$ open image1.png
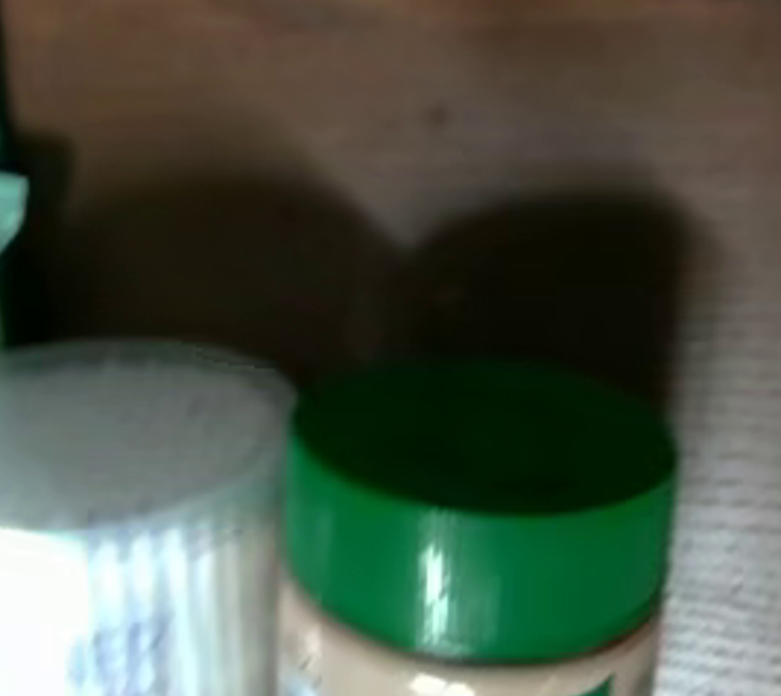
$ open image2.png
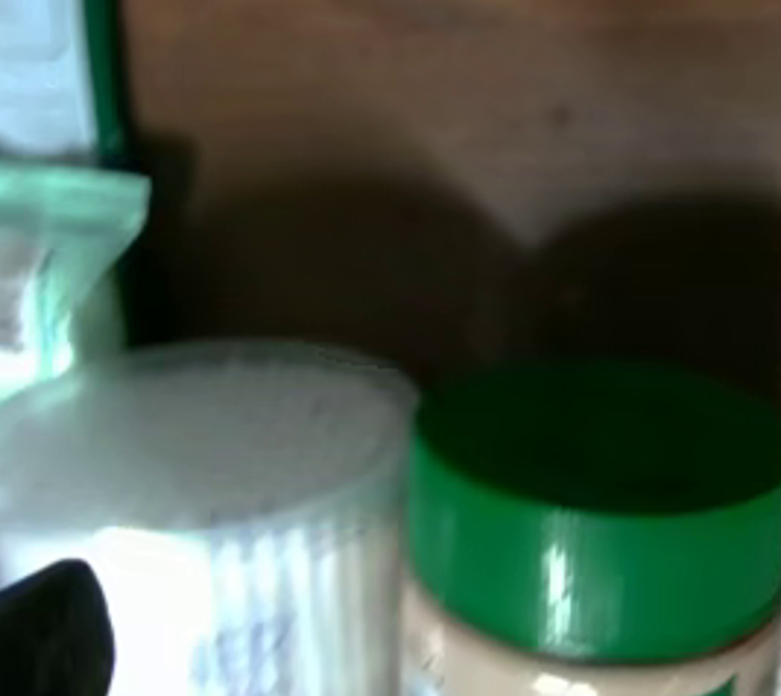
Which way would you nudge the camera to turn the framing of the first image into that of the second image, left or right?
left
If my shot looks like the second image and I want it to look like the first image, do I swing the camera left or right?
right
